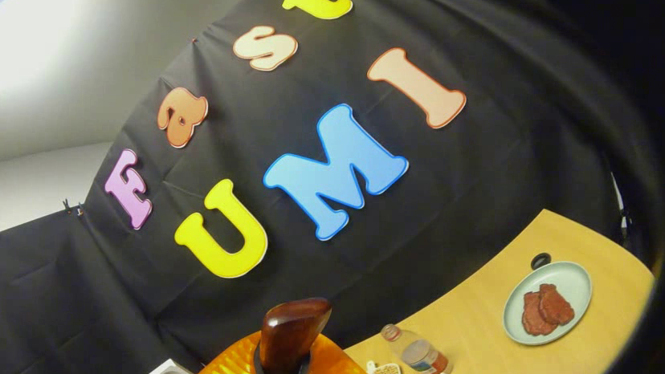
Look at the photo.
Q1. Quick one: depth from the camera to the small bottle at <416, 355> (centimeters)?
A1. 35.3 cm

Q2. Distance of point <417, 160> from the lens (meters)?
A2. 0.734 m

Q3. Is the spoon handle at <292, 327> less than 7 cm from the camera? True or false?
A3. False

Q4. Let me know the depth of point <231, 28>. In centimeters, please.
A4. 84.1 cm

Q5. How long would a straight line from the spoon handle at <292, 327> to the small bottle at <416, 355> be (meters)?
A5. 0.417 m

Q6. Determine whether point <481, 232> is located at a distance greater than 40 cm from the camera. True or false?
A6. True

